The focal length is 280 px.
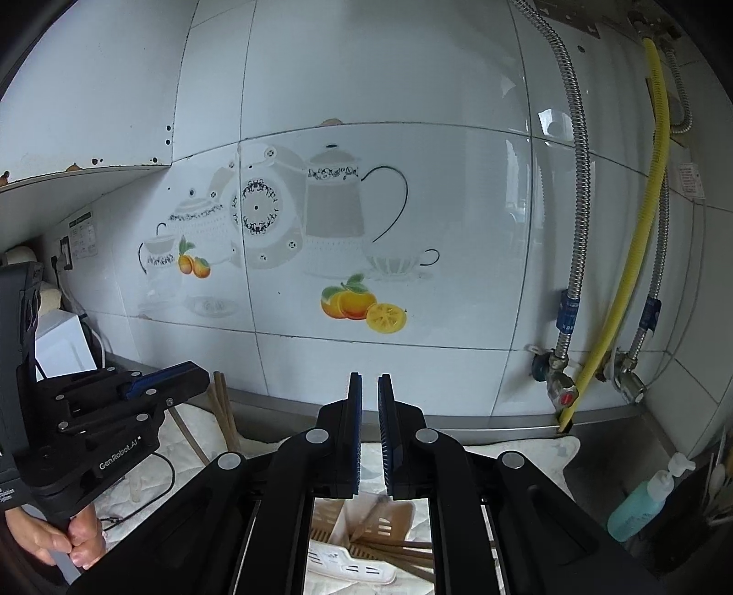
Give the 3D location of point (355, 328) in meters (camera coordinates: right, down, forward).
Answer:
(-0.012, 0.020, 0.333)

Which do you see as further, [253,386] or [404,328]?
[253,386]

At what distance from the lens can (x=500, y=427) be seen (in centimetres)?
33.1

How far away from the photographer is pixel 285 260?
1.034ft

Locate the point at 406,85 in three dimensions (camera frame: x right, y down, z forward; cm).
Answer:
(4.2, -23.4, 22.1)

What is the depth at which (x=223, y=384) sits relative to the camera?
248 mm

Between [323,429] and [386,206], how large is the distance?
9.62 inches

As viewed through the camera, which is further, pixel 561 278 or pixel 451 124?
pixel 561 278

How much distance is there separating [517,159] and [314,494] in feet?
1.042

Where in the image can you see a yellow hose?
[632,256]

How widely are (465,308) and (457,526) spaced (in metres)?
0.277

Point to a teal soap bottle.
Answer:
[642, 504]

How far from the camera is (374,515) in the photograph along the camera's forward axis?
9.07 inches

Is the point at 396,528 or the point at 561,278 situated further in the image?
the point at 561,278

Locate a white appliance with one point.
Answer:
[60, 348]

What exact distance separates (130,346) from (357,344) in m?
0.499

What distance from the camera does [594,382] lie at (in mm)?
301

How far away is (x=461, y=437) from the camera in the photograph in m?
0.341

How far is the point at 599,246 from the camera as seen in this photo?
24.1cm

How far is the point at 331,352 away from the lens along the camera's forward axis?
13.84 inches
